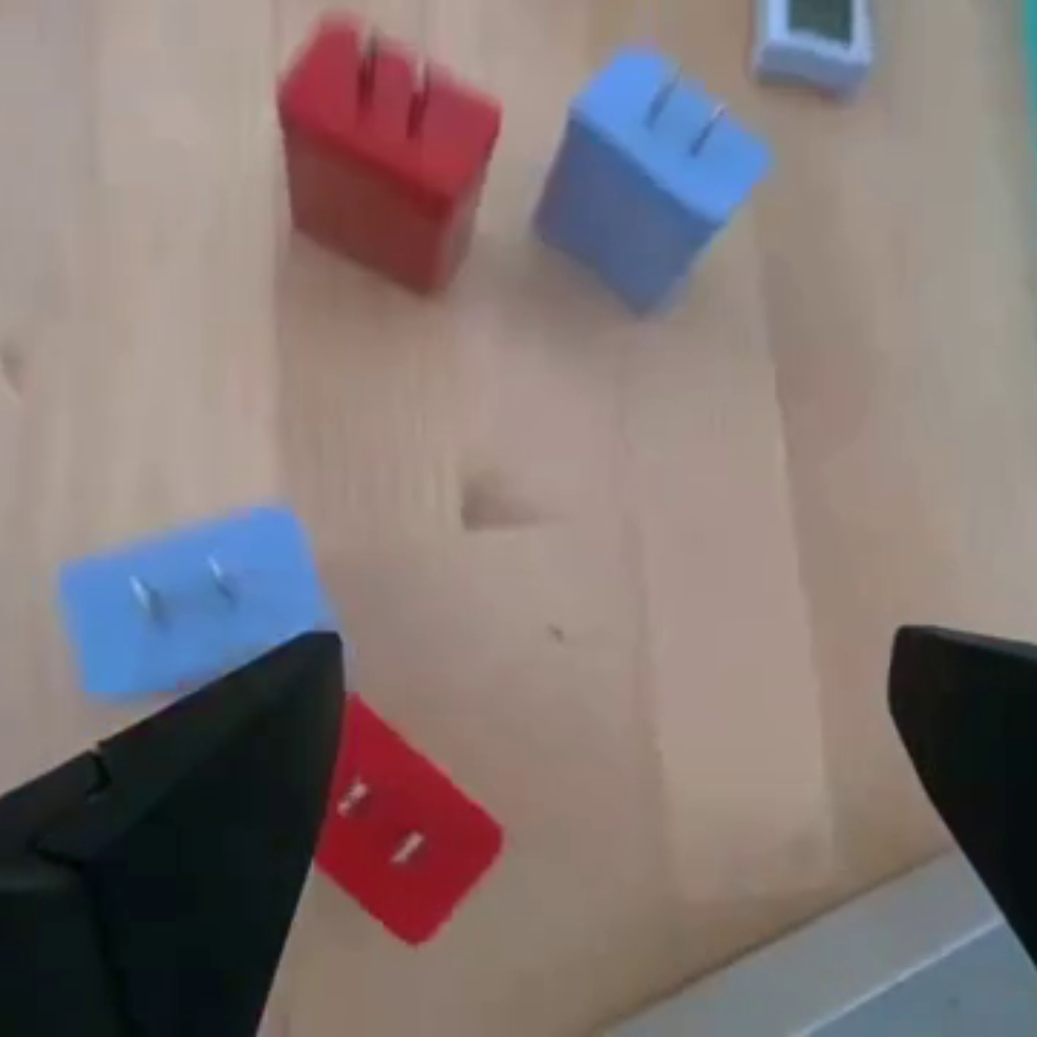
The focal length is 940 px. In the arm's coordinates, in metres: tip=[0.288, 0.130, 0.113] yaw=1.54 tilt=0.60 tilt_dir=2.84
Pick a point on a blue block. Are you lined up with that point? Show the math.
Blue block: pixel (655, 174)
Going straight down, the gripper lands at: (490, 704)
Gap right in the picture ~ 0.031 m
Gap up in the picture ~ 0.121 m
Picture right, in the arm's axes = (cos(yaw), sin(yaw)) = (cos(1.54), sin(1.54)) = (0.031, 1.000)
Picture up, in the arm's axes = (-sin(yaw), cos(yaw)) = (-1.000, 0.031)
Move = gap right * picture right + gap up * picture up = 0.031 * (0.031, 1.000) + 0.121 * (-1.000, 0.031) = (-0.120, 0.035) m
Goal = tip + move = (0.288, 0.130) + (-0.120, 0.035) = (0.168, 0.165) m
Length of the move = sqrt((-0.120)**2 + 0.035**2) = 0.125 m
Lined up (within 0.02 m)? 0.125 >= 0.02, so no
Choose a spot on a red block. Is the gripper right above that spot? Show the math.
Red block: pixel (387, 139)
Going straight down, the gripper lands at: (490, 704)
Gap right in the picture ~ -0.032 m
Gap up in the picture ~ 0.121 m
Picture right, in the arm's axes = (cos(yaw), sin(yaw)) = (cos(1.54), sin(1.54)) = (0.031, 1.000)
Picture up, in the arm's axes = (-sin(yaw), cos(yaw)) = (-1.000, 0.031)
Move = gap right * picture right + gap up * picture up = -0.032 * (0.031, 1.000) + 0.121 * (-1.000, 0.031) = (-0.122, -0.028) m
Goal = tip + move = (0.288, 0.130) + (-0.122, -0.028) = (0.166, 0.102) m
Length of the move = sqrt((-0.122)**2 + (-0.028)**2) = 0.125 m
Lined up (within 0.02 m)? 0.125 >= 0.02, so no
